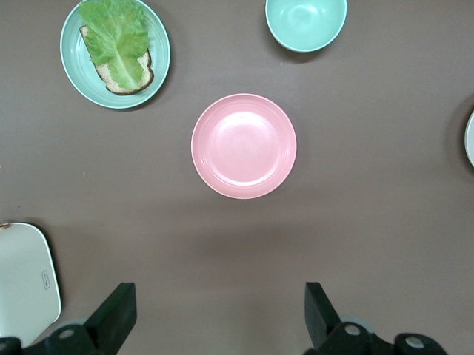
### Is the pink plate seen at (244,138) left or right of the gripper, and by how much?
2.0 cm to the right

### what depth is the pink plate at
55.8 cm

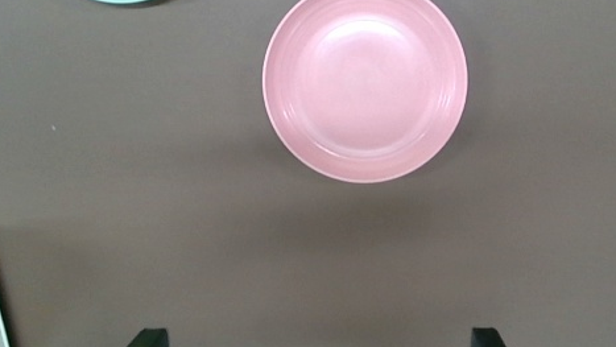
### Is the pink plate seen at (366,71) left or right of the gripper, and by how much?
2.2 cm to the right

### what depth is the pink plate at
51.4 cm

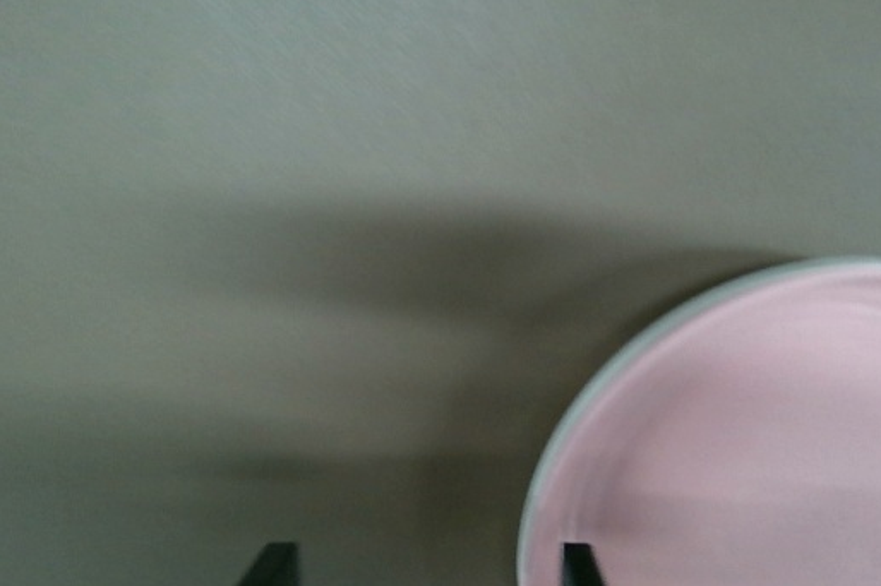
### Is the pink plate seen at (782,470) left or right of the gripper, and by how much?
12.2 cm to the right

### what depth is the pink plate at
23.6 cm

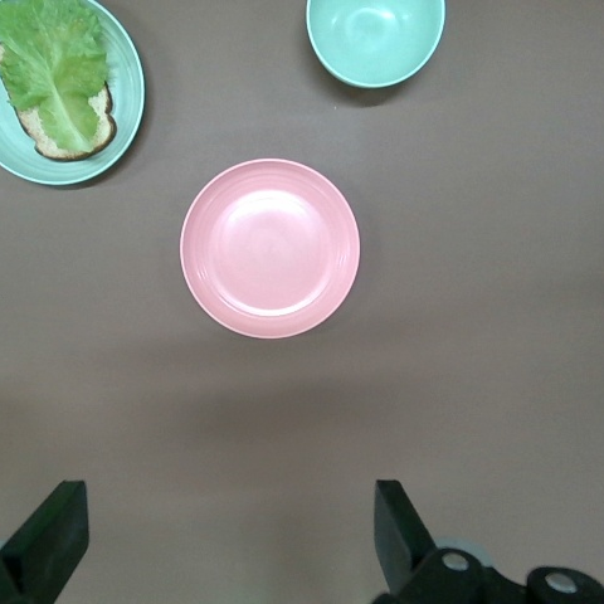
### Is the pink plate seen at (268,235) left or right of the gripper, and by how much?
1.6 cm to the right

### what depth is the pink plate at
55.8 cm

